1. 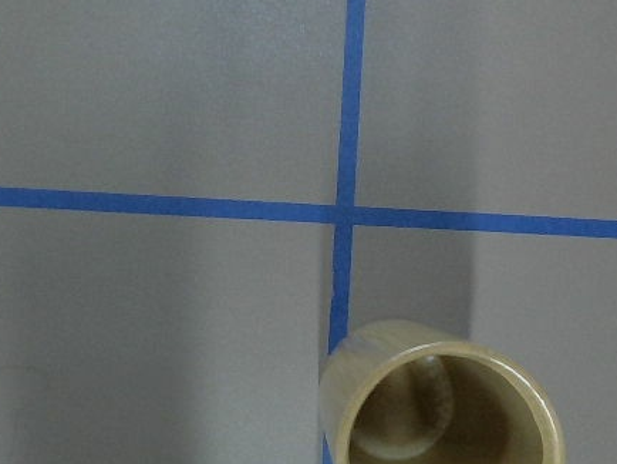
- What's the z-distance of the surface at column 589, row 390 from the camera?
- 14.1 inches.
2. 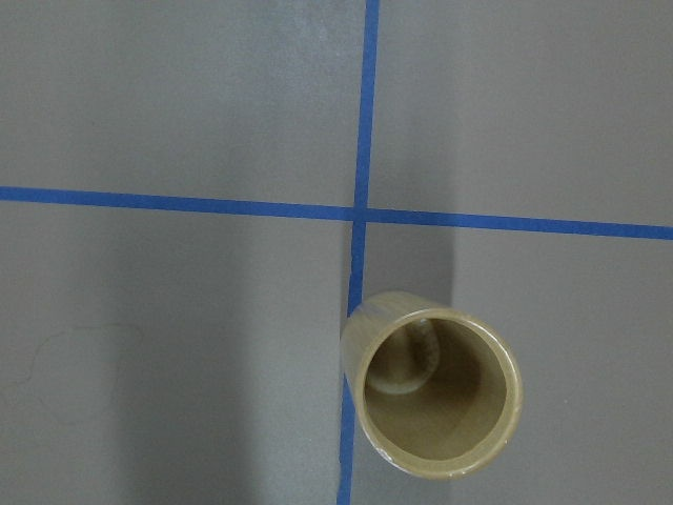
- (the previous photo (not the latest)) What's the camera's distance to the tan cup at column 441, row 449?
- 13.1 inches.
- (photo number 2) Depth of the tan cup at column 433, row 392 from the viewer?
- 13.1 inches.
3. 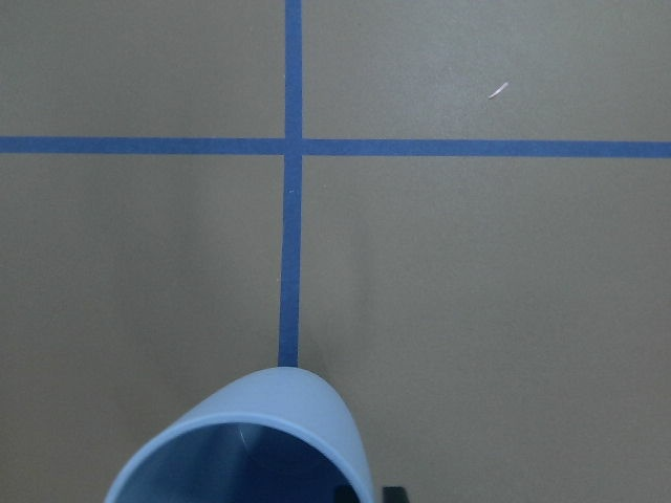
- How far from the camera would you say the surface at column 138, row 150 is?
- 10.8 inches.
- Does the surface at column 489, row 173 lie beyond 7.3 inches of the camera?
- Yes.
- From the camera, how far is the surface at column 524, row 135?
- 11.0 inches.
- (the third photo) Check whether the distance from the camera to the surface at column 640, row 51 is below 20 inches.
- Yes.
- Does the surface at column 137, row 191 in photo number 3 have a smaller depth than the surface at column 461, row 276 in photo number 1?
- Yes.
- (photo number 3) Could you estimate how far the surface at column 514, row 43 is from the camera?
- 11.5 inches.
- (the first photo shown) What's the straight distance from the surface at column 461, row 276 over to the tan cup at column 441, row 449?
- 3.6 inches.
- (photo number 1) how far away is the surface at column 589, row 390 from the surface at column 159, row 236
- 9.9 inches.
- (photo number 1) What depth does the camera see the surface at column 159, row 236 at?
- 13.9 inches.
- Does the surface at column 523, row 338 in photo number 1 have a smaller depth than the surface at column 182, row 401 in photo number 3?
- No.
